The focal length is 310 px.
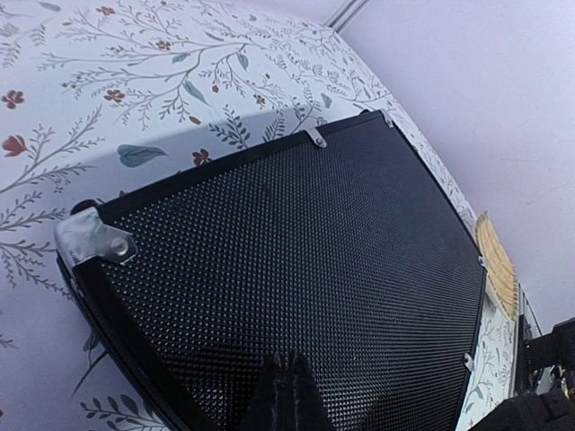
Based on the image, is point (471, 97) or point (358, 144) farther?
point (471, 97)

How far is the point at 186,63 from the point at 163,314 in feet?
0.771

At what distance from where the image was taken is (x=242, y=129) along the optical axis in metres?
0.244

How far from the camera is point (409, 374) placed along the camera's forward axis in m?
0.134

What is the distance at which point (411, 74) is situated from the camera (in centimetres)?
56.5

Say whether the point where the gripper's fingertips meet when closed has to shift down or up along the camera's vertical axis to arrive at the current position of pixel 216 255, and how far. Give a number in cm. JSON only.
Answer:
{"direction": "up", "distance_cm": 3.6}

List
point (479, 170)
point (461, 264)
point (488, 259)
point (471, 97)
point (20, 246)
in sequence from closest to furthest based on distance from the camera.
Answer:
1. point (20, 246)
2. point (461, 264)
3. point (488, 259)
4. point (471, 97)
5. point (479, 170)

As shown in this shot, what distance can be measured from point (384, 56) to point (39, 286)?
691 millimetres

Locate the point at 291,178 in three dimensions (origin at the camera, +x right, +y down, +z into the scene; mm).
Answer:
(3, -16, 152)

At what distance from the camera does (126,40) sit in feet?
0.701

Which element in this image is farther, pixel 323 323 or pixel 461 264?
pixel 461 264

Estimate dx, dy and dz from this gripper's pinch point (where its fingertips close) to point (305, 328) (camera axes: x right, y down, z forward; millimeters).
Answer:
(8, -6, 20)

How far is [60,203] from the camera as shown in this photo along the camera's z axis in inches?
5.23

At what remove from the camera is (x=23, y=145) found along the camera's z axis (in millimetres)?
129

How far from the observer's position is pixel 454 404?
14.3 cm

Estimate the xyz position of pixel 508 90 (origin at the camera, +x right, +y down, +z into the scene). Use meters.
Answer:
(0.439, -0.237, 0.456)

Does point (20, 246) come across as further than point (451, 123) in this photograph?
No

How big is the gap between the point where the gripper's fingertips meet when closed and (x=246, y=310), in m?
0.024

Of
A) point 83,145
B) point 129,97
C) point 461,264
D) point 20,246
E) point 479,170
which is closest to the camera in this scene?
point 20,246

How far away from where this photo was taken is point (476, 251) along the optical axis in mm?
270

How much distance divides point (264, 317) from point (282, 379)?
0.032m

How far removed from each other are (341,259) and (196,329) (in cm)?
8.0

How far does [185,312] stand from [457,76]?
0.644 metres

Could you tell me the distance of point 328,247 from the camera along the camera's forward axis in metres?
0.143

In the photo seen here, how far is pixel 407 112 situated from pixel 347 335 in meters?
0.593

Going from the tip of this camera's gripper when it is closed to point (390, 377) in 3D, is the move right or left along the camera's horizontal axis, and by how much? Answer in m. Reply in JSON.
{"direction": "right", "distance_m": 0.050}

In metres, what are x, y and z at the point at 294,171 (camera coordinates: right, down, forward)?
(0.005, -0.020, 0.155)
